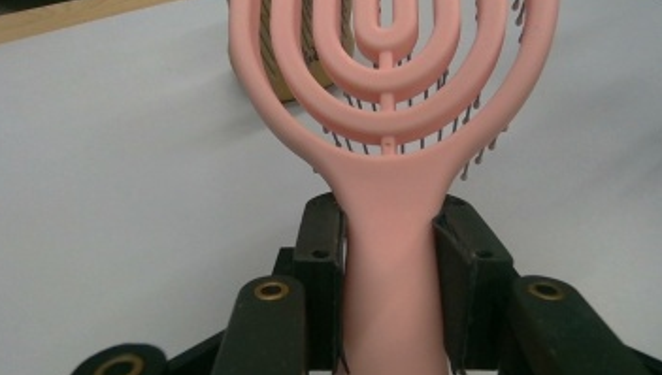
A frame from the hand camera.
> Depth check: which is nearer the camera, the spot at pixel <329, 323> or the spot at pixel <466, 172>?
spot at pixel <329, 323>
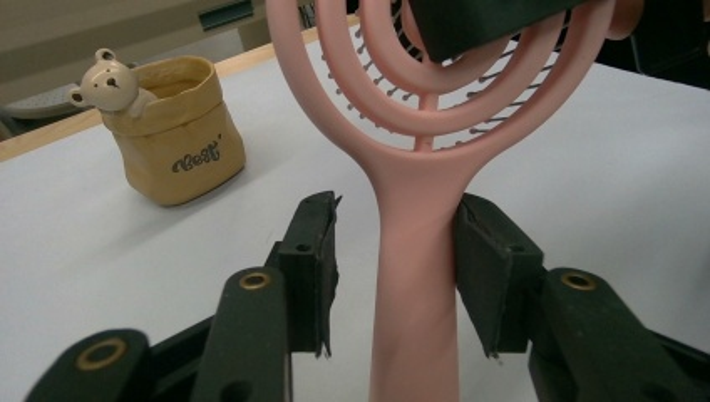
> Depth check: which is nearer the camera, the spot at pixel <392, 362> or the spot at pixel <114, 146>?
spot at pixel <392, 362>
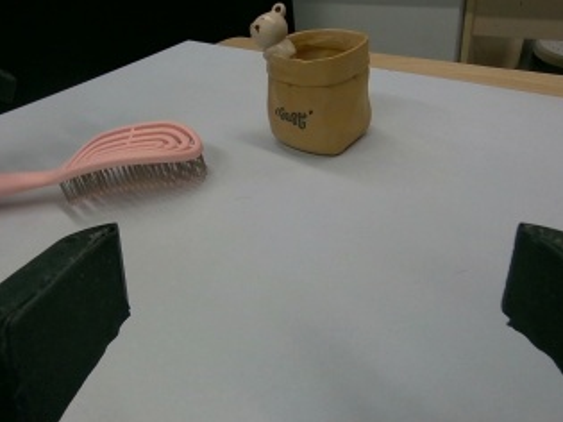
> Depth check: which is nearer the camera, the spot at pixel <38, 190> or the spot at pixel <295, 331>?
spot at pixel <295, 331>
